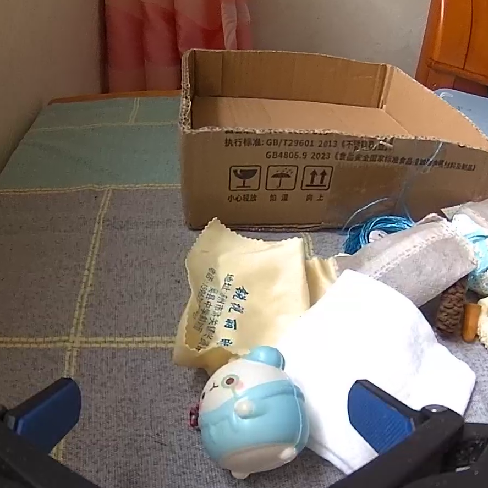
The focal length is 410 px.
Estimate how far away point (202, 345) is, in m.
0.202
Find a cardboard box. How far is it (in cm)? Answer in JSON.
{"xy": [291, 140], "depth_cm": 23.5}
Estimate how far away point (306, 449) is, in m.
0.179
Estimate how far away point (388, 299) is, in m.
0.212
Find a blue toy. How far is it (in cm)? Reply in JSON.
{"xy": [251, 409], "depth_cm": 14.7}
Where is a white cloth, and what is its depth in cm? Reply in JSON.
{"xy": [364, 332], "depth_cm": 20.3}
